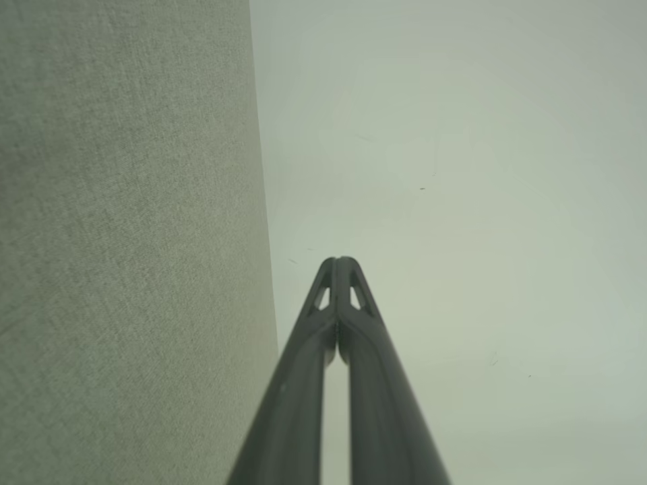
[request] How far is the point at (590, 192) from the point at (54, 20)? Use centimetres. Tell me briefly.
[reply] The point at (590, 192) and the point at (54, 20) sit about 66.4 cm from each other.
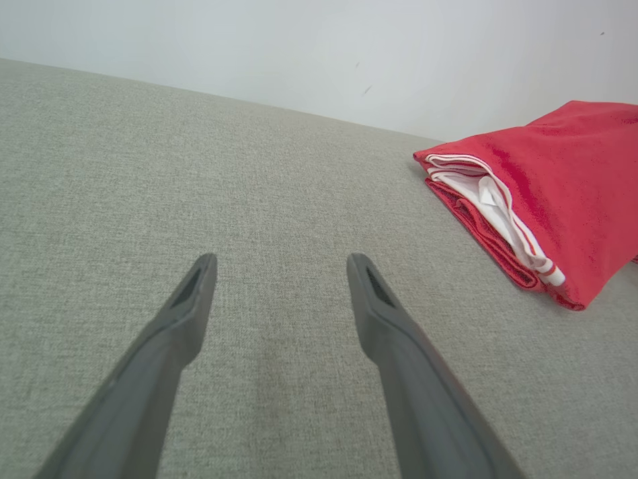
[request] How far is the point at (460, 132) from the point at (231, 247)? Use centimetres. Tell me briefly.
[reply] The point at (460, 132) and the point at (231, 247) sit about 61.0 cm from each other.
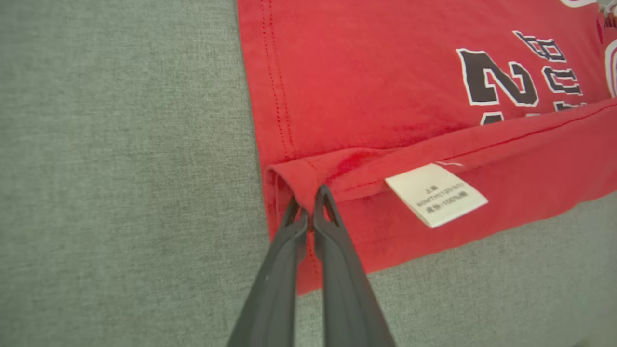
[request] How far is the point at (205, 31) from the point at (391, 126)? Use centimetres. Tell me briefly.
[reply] The point at (205, 31) and the point at (391, 126) sit about 10.9 cm from each other.
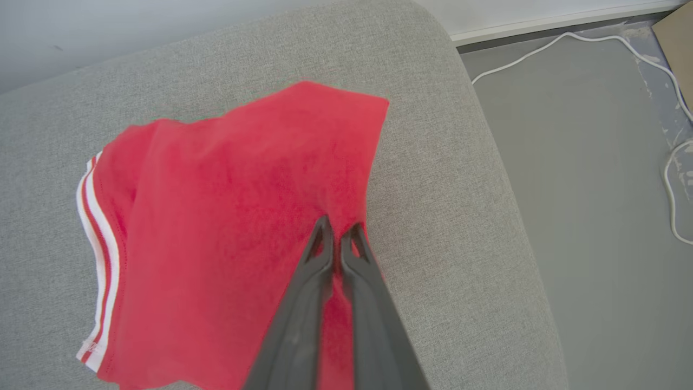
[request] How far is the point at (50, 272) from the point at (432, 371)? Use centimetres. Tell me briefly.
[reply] The point at (50, 272) and the point at (432, 371) sit about 33.0 cm from each other.
